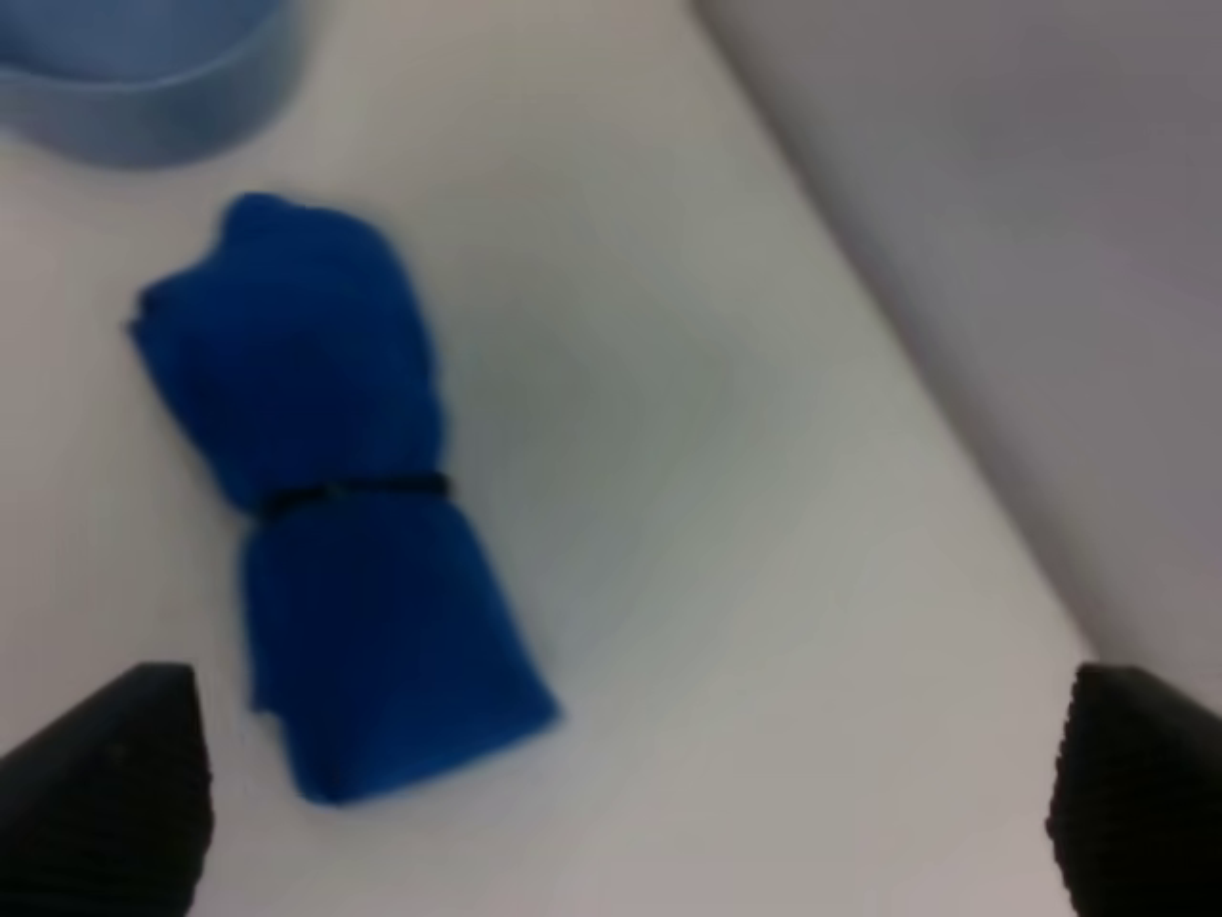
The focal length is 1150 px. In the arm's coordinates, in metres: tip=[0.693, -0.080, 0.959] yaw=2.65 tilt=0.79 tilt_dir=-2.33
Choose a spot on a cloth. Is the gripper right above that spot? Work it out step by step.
Cloth: pixel (335, 593)
Going straight down, the gripper lands at: (425, 847)
Gap right in the image ≈ -0.030 m
Gap up in the image ≈ 0.056 m
Image right, in the arm's axes = (cos(yaw), sin(yaw)) = (cos(2.65), sin(2.65)) = (-0.882, 0.472)
Image up, in the arm's axes = (-sin(yaw), cos(yaw)) = (-0.472, -0.882)
Move = gap right · image right + gap up · image up = -0.030 · (-0.882, 0.472) + 0.056 · (-0.472, -0.882) = (0.000, -0.064) m
New position = tip + move = (0.693, -0.080) + (0.000, -0.064) = (0.693, -0.144) m
Distance to move = √(0.000² + (-0.064)²) = 0.064 m
Lined up (within 0.02 m)? 0.064 ≥ 0.02, so no
